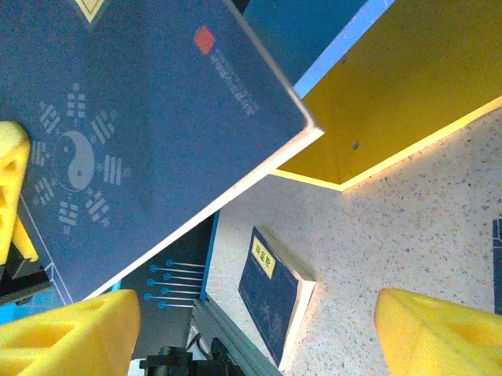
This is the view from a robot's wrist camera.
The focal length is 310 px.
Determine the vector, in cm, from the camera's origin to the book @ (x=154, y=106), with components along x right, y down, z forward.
[-3.2, -2.8, 9.9]
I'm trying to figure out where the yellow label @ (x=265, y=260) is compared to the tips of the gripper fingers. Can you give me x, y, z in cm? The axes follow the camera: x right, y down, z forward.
[1.9, 7.2, 38.0]
